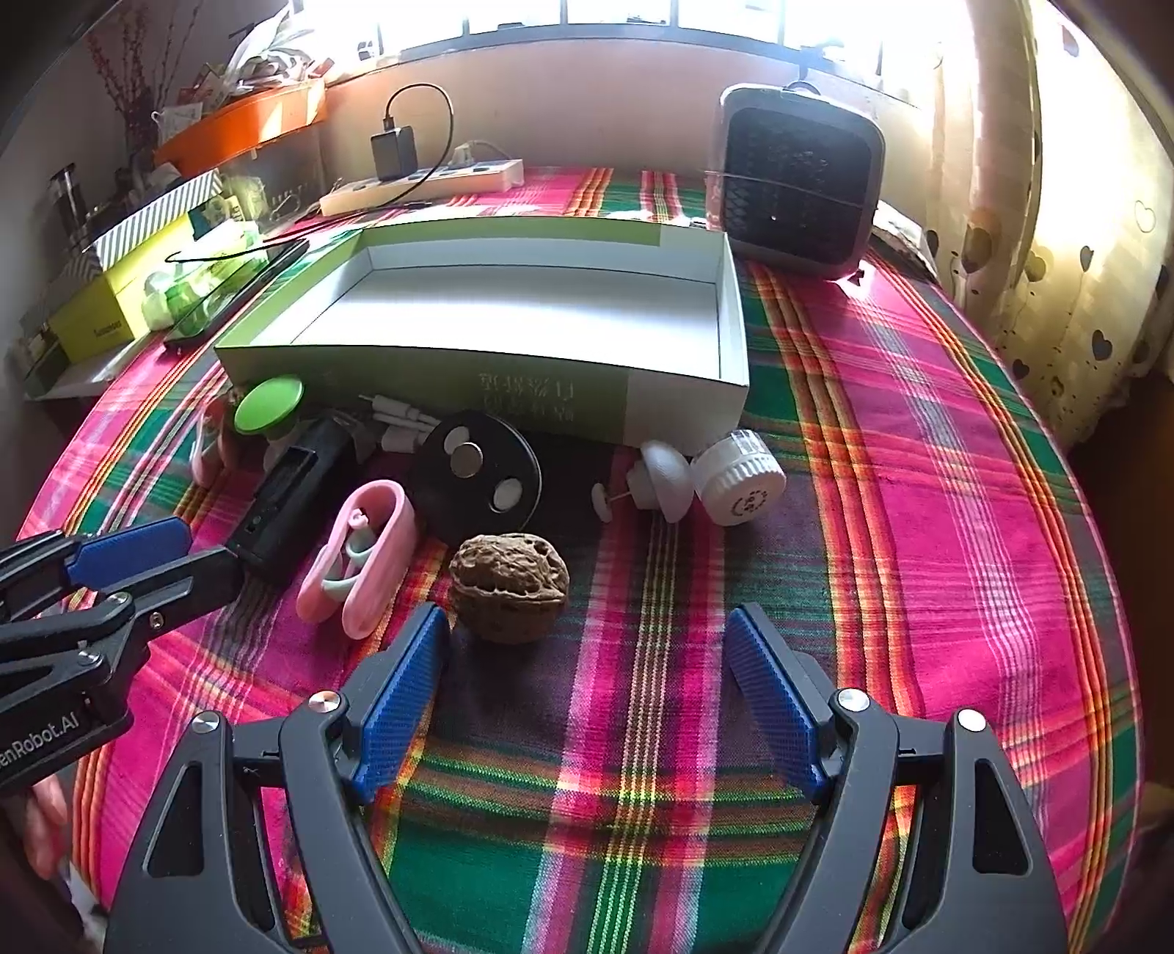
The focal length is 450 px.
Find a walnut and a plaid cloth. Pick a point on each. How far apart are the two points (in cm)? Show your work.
Walnut: pixel (511, 581), depth ≈ 10.3 cm
Plaid cloth: pixel (588, 793), depth ≈ 9.2 cm
Offset across the image ≈ 5.5 cm
Depth offset = 10.3 - 9.2 = 1.1 cm
Distance = √(offset across the image² + depth offset²) = √(5.5² + 1.1²) = 5.6 cm
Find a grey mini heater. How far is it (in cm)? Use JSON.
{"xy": [792, 194], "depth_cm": 21.6}
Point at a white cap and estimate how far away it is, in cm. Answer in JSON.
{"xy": [739, 475], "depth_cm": 12.2}
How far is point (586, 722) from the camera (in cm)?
10.4
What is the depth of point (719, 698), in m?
0.11
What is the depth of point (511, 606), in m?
0.10
